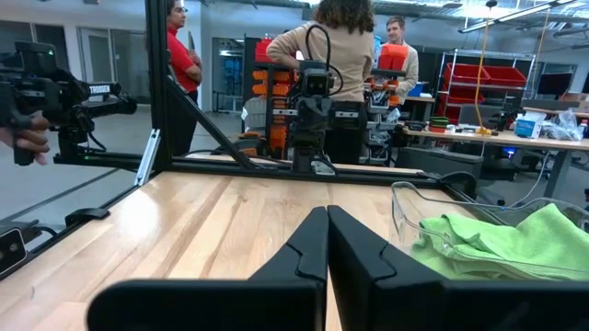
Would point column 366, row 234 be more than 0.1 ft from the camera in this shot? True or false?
true
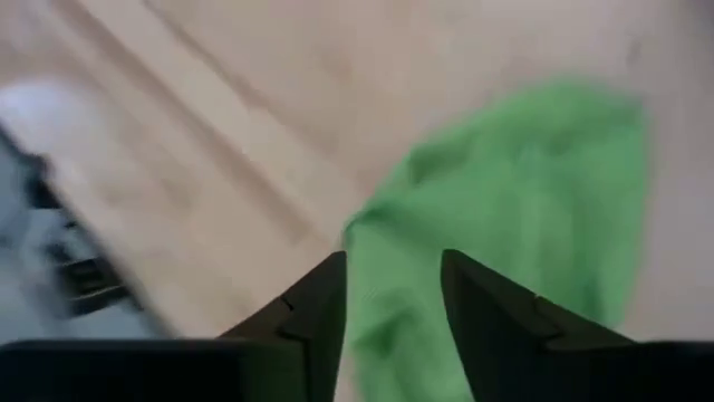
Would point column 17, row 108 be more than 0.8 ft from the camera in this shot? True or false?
true
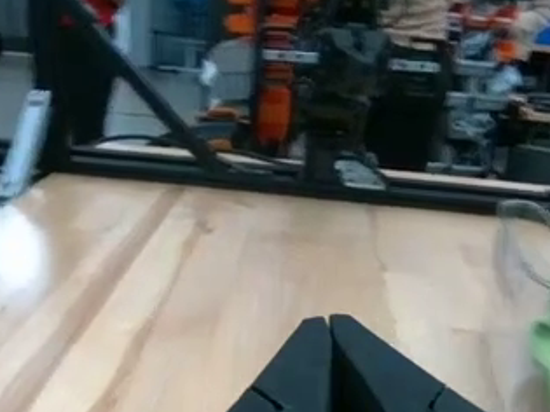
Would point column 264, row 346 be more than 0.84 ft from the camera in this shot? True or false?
true
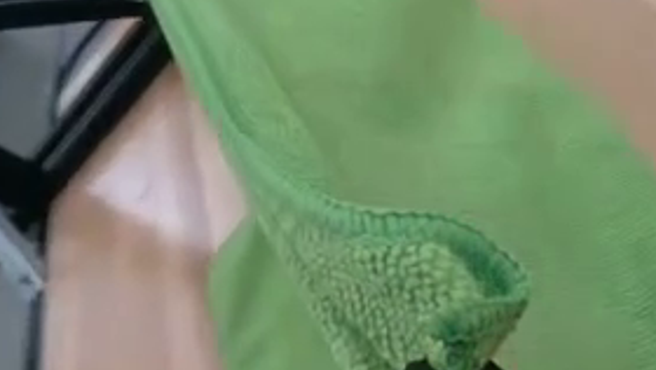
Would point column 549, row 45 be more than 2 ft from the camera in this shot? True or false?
false
